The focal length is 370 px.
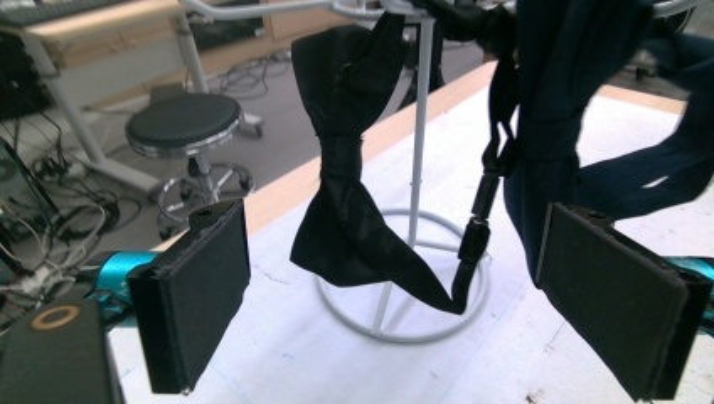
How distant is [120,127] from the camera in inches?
75.10

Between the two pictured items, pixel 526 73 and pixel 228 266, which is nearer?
pixel 228 266

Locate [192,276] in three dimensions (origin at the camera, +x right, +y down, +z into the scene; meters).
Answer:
(-0.031, 0.014, 0.069)

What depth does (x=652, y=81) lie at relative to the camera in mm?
2062

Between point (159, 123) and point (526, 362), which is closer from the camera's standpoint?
point (526, 362)

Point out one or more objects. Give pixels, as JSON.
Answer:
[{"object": "black bow tie", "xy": [349, 209]}]

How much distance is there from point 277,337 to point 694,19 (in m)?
3.60

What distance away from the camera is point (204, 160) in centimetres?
109.5

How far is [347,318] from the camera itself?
0.26 meters

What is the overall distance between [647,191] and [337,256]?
12.6cm

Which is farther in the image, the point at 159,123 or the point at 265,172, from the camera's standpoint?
the point at 265,172

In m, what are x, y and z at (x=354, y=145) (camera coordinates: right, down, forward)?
(-0.001, -0.022, 0.146)

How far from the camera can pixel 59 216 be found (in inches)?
50.79

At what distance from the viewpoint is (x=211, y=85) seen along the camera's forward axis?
230.3cm

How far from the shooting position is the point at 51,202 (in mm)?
1293

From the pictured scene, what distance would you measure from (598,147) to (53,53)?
64.60 inches

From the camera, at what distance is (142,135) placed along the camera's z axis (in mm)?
952

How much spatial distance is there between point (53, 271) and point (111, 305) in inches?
54.50
